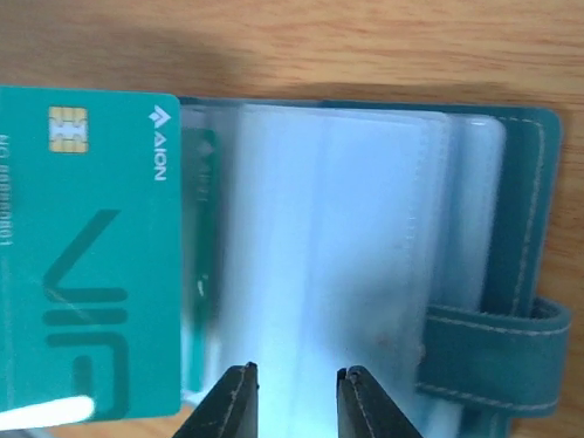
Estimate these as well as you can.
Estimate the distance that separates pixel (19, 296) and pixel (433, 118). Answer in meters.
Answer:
0.104 m
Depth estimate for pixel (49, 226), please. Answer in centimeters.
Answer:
11.1 cm
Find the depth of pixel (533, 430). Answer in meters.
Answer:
0.106 m
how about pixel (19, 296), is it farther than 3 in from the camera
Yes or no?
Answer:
Yes
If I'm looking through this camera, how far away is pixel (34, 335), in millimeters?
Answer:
112 mm
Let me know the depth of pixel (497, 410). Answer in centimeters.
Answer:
9.3 cm
